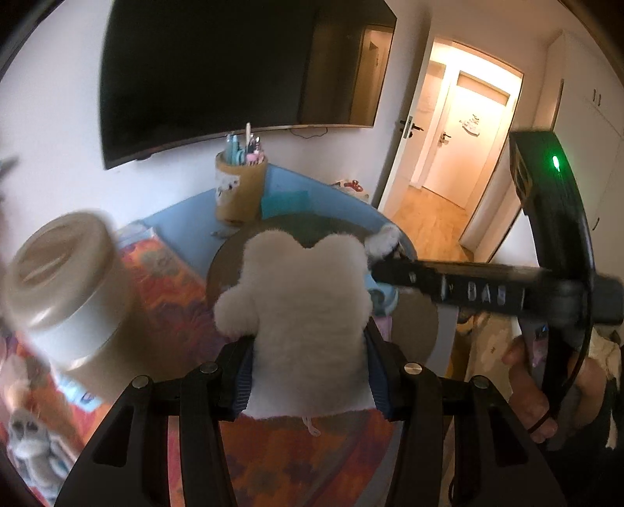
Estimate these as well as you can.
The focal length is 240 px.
Query: Distance of pixel x=206, y=191 from the lens?
Result: 20.0 inches.
Query: Can you tell how far pixel x=414, y=163 is from the camera?
Result: 75.3 inches.
Query: Please tell me the depth of pixel x=283, y=315 as seen from the camera.
Result: 3.9 inches.
Query: From the camera, how far is pixel x=290, y=277?
Result: 4.2 inches.
Query: Please tell me the depth of pixel x=497, y=192 as seen from the camera.
Result: 67.3 inches.
Query: Pixel x=281, y=464 to pixel x=497, y=192, how far?
Result: 100.4 inches.
Query: Along the viewing direction, how far away is pixel x=218, y=205?
Result: 16.2 inches.
